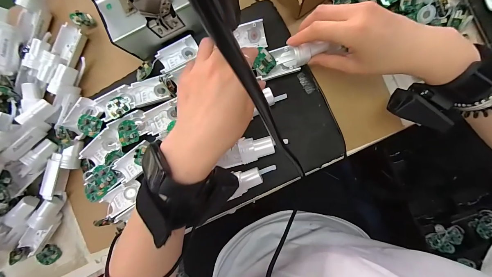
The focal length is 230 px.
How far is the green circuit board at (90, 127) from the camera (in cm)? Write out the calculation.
Opposite edges: (77, 122), (101, 129)
Physical size: about 3.7 cm
Apparent size = sqrt((101 - 77)^2 + (129 - 122)^2) = 25 px
Distance = focal length * physical size / apparent size = 230 * 3.7 / 25 = 34.0 cm
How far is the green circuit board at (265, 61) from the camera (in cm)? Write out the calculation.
Opposite edges: (257, 48), (276, 62)
Physical size: about 3.0 cm
Apparent size = sqrt((276 - 257)^2 + (62 - 48)^2) = 24 px
Distance = focal length * physical size / apparent size = 230 * 3.0 / 24 = 28.8 cm
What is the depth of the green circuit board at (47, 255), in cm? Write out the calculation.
Opposite edges: (40, 263), (57, 246)
Physical size: about 4.0 cm
Apparent size = sqrt((57 - 40)^2 + (263 - 246)^2) = 24 px
Distance = focal length * physical size / apparent size = 230 * 4.0 / 24 = 38.3 cm
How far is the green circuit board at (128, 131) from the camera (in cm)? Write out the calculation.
Opposite edges: (124, 120), (131, 144)
Physical size: about 3.5 cm
Apparent size = sqrt((131 - 124)^2 + (144 - 120)^2) = 25 px
Distance = focal length * physical size / apparent size = 230 * 3.5 / 25 = 32.2 cm
